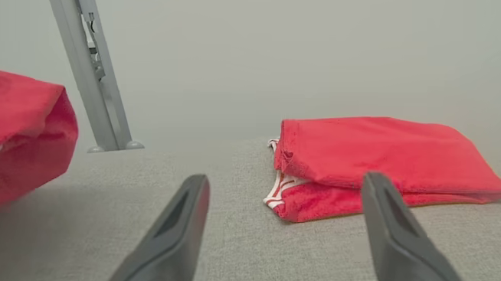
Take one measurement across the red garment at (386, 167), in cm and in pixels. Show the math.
True span: about 19.9 cm
Edges: (277, 171), (487, 164)
Span in the image = sqrt((487 - 277)^2 + (171 - 164)^2) = 210 px
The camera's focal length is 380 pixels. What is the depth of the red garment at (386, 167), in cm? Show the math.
Depth = focal length * true span / span in the image = 380 * 19.9 / 210 = 36.0 cm
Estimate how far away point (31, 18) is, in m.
0.663
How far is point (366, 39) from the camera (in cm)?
71.8
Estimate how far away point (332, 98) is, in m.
0.770
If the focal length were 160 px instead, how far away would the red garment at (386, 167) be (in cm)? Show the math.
Depth = focal length * true span / span in the image = 160 * 19.9 / 210 = 15.2 cm
